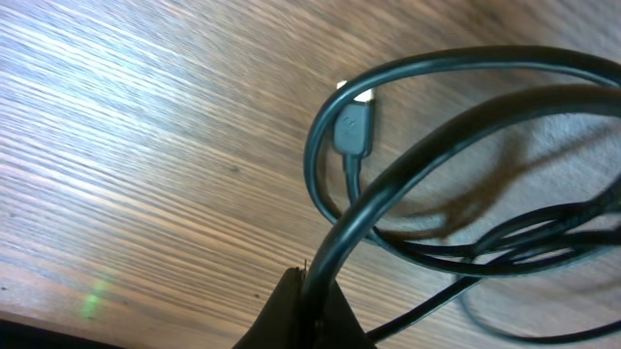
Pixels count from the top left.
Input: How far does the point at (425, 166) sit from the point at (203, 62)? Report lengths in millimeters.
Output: 88 mm
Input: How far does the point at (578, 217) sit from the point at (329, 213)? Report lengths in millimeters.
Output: 112 mm
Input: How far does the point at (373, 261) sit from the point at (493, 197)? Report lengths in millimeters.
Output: 72 mm
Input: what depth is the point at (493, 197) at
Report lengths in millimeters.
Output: 142 mm
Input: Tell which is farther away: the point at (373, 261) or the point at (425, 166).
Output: The point at (373, 261)
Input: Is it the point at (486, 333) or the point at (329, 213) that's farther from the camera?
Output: The point at (486, 333)
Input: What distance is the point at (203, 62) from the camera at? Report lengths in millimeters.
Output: 111 mm
